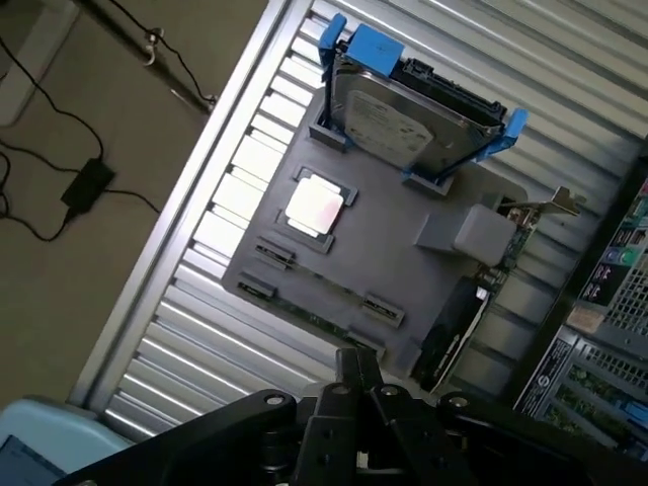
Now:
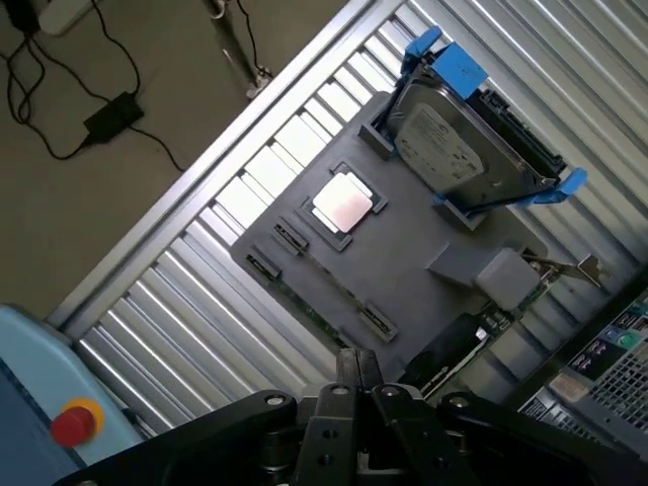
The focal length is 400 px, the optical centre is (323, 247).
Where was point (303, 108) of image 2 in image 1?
[251, 127]
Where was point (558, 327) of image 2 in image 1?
[559, 263]
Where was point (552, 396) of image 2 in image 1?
[573, 331]
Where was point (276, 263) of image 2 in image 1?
[269, 282]
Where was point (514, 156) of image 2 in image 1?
[454, 115]
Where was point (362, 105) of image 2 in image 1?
[307, 107]
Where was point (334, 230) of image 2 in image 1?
[314, 234]
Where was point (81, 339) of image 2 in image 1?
[106, 409]
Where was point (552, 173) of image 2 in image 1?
[495, 121]
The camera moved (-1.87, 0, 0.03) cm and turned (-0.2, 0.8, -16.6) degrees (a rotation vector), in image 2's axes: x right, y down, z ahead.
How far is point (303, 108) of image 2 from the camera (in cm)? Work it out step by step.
Same point in image 1: (251, 127)
Lens distortion: small
Corrected for the turn = (251, 127) rotated by (0.2, -0.8, 16.6) degrees = (283, 109)
Shift in x = 283 − 303 = -20 px
Pixels from centre = 283 − 323 = -40 px
Depth = (focal length × move right − pixels from centre × move ahead) ÷ shift = (400 × (-1.87) − (-40) × 0.03) ÷ (-20) = (-748 − (-1.2)) ÷ (-20) = -746.8 ÷ (-20) = 37.3 cm
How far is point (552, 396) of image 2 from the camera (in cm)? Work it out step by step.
Same point in image 1: (573, 331)
Lens distortion: small
Corrected for the turn = (573, 331) rotated by (0.2, -0.8, 16.6) degrees = (531, 395)
Shift in x = 531 − 552 = -21 px
Pixels from centre = 531 − 323 = 208 px
Depth = (focal length × move right − pixels from centre × move ahead) ÷ shift = (400 × (-1.87) − 208 × 0.03) ÷ (-21) = (-748 − 6.24) ÷ (-21) = -754.24 ÷ (-21) = 35.9 cm
